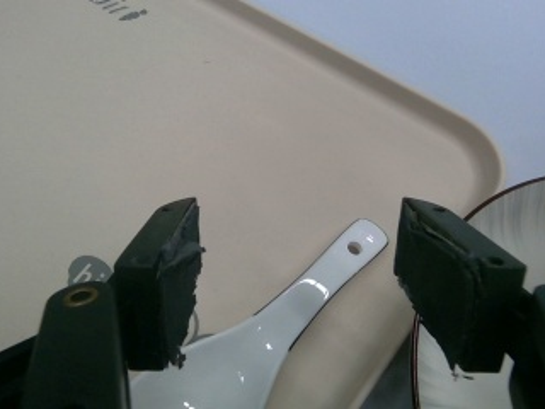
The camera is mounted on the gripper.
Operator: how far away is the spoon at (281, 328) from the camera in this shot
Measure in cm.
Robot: 14.4 centimeters
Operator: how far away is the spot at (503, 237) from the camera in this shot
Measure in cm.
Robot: 15.4 centimeters
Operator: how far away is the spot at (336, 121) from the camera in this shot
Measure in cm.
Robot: 20.6 centimeters
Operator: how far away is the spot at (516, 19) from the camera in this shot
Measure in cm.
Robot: 24.9 centimeters
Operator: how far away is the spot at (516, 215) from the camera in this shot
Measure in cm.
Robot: 15.4 centimeters
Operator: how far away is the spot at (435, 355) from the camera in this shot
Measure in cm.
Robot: 13.3 centimeters
